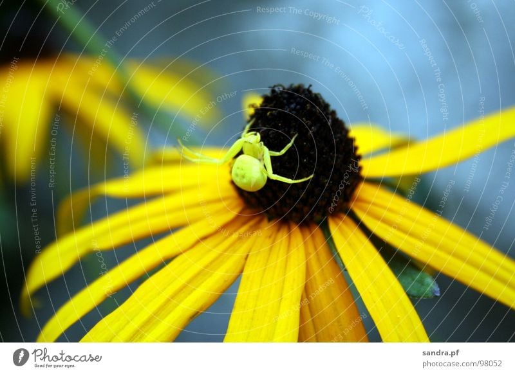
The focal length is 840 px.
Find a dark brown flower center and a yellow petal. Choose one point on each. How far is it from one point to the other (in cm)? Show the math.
Dark brown flower center: pixel (304, 157), depth ≈ 10.1 cm
Yellow petal: pixel (118, 234), depth ≈ 10.8 cm
Offset across the image ≈ 2.5 cm
Depth offset = 10.8 - 10.1 = 0.7 cm
Distance = sqrt(offset across the image^2 + depth offset^2) = sqrt(2.5^2 + 0.7^2) = 2.6 cm
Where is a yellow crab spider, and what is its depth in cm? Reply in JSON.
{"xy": [248, 162], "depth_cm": 10.1}
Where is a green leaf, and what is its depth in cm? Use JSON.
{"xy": [410, 274], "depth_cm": 10.0}
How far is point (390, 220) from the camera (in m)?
0.10
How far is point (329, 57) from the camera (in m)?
0.12
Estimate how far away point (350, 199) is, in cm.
10.5
